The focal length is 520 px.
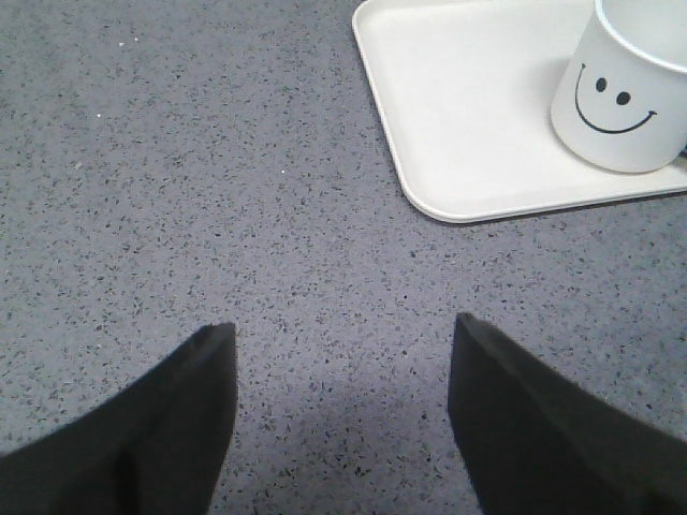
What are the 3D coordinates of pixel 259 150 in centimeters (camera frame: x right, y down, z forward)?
(-5.6, -5.5, 34.8)

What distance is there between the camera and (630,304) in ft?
0.97

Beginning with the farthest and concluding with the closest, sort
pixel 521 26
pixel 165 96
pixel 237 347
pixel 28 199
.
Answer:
1. pixel 521 26
2. pixel 165 96
3. pixel 28 199
4. pixel 237 347

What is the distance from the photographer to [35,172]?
0.33 meters

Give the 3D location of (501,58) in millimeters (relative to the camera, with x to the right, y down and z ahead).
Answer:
(120, -133, 402)

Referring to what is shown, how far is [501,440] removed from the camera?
0.09 meters

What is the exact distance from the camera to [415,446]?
25.2 cm

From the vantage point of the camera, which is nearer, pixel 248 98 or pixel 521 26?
pixel 248 98

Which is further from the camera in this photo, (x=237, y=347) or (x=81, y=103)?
(x=81, y=103)

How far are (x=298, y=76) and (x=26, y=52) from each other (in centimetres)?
20.2

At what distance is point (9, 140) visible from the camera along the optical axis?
0.34 metres

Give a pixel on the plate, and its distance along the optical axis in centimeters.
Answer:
[462,107], 37.3 centimeters

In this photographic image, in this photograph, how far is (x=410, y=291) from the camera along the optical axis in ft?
0.97

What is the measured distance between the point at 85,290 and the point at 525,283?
24.5 centimetres

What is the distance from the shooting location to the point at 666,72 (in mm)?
270

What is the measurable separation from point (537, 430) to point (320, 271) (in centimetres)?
22.5

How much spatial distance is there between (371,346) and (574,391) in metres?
0.20

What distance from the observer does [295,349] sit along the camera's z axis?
0.904ft
